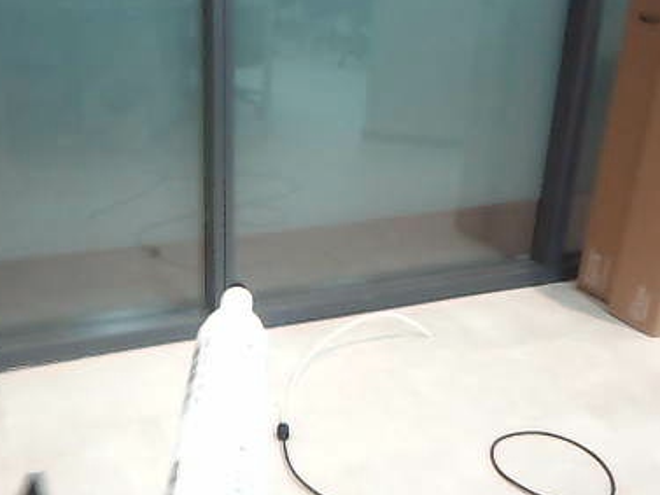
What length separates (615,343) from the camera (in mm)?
2231

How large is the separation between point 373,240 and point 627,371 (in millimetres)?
715

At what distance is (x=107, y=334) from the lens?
1.915 meters

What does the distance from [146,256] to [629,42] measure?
4.467 ft

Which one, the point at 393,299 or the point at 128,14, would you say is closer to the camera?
the point at 128,14

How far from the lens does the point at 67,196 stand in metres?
1.776

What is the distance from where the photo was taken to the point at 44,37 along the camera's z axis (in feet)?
5.329

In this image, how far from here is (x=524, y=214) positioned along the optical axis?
2.379m

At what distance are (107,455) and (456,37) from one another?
1307 millimetres

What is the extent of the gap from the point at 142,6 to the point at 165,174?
0.387m

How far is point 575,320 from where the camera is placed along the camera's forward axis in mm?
2348

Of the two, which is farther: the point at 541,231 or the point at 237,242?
the point at 541,231

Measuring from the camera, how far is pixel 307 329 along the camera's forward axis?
2.151 meters

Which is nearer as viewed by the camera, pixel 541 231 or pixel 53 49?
pixel 53 49

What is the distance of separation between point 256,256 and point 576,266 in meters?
1.062

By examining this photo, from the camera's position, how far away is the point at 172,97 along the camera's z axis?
1.796 m

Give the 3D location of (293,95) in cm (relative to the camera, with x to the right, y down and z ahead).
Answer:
(-8.8, -36.6, 190.9)

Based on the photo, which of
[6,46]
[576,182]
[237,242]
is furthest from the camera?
[576,182]

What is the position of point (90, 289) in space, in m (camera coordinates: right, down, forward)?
(-0.580, 0.102, 1.888)

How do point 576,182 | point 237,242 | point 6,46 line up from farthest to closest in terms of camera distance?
point 576,182 > point 237,242 > point 6,46

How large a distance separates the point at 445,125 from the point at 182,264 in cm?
78.3

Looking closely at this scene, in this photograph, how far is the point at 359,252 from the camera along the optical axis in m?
2.171

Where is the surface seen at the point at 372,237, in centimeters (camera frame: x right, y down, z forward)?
(11.3, -2.8, 216.8)
